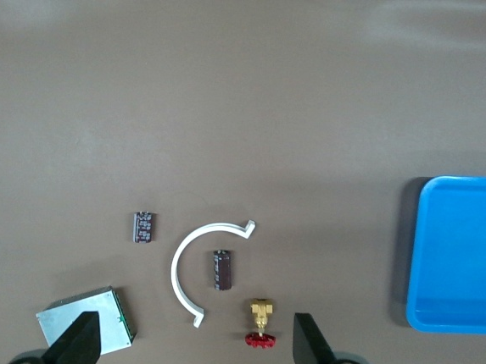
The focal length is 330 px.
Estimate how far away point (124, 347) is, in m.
0.533
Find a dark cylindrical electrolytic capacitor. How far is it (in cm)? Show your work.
Position in the image: (223, 267)
Edge pixels: (222, 250), (222, 290)
Size in pixels = 290 − 250 = 40 px
Real size ≈ 6.6 cm
Distance = focal length × real size / size in pixels = 330 × 6.6 / 40 = 54.5 cm
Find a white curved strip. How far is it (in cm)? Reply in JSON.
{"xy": [174, 272], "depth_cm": 53.6}
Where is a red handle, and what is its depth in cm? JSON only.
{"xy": [260, 341], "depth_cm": 53.7}
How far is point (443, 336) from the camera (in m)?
0.581
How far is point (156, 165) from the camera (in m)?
0.537
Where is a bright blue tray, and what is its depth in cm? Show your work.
Position in the image: (418, 255)
Edge pixels: (446, 176), (446, 332)
Size in pixels = 332 − 176 = 156 px
Real size ≈ 26.2 cm
Distance = focal length × real size / size in pixels = 330 × 26.2 / 156 = 55.4 cm
